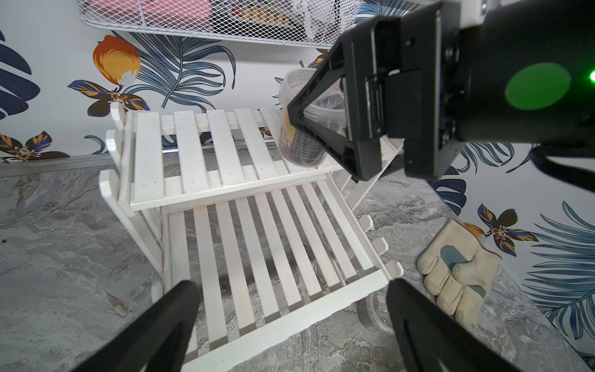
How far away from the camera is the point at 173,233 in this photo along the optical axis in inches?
11.25

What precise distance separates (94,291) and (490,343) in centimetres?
72.3

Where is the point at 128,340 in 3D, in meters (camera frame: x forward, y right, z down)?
(0.062, -0.049, 0.046)

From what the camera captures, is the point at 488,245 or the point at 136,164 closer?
the point at 136,164

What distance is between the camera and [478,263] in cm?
50.7

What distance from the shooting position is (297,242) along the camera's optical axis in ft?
1.035

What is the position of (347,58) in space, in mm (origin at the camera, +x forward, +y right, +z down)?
(103, 27, -53)

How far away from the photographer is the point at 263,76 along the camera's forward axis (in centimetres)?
51.9

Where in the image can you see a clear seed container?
[304, 149]

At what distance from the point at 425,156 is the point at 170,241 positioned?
0.304 metres

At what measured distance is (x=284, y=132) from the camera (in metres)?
0.198

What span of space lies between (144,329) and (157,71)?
495 mm

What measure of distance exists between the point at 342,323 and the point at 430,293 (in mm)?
217

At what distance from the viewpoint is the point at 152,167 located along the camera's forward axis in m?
0.169

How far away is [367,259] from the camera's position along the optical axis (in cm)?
32.3

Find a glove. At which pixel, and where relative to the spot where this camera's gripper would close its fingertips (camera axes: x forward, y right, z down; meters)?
(457, 273), offset (0.377, 0.373, 0.161)

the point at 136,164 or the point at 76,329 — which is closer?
the point at 136,164

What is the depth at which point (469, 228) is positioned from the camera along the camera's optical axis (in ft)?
2.161

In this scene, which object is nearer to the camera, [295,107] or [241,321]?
[295,107]
